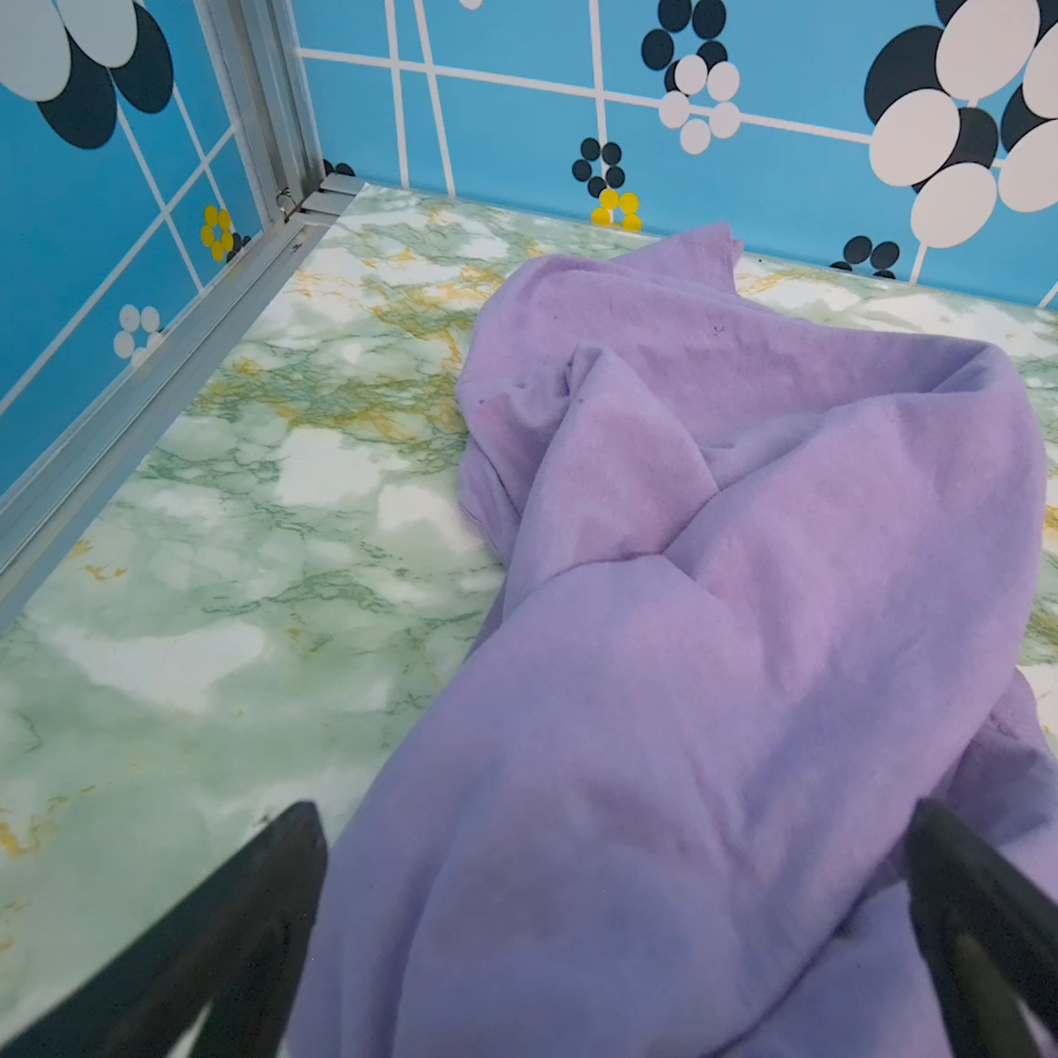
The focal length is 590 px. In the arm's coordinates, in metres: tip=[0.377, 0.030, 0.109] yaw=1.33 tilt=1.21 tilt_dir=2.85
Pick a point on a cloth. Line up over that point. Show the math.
Cloth: at (754, 494)
Spot straight below the gripper: (575, 904)
Gap right in the image ~ 0.058 m
Gap up in the image ~ 0.112 m
Image right, in the arm's axes = (cos(yaw), sin(yaw)) = (cos(1.33), sin(1.33)) = (0.238, 0.971)
Image up, in the arm's axes = (-sin(yaw), cos(yaw)) = (-0.971, 0.238)
Move = gap right * image right + gap up * image up = 0.058 * (0.238, 0.971) + 0.112 * (-0.971, 0.238) = (-0.095, 0.083) m
New position = tip + move = (0.377, 0.030) + (-0.095, 0.083) = (0.282, 0.113) m
Length of the move = sqrt((-0.095)**2 + 0.083**2) = 0.126 m
Lined up already (within 0.02 m)? 0.126 >= 0.02, so no
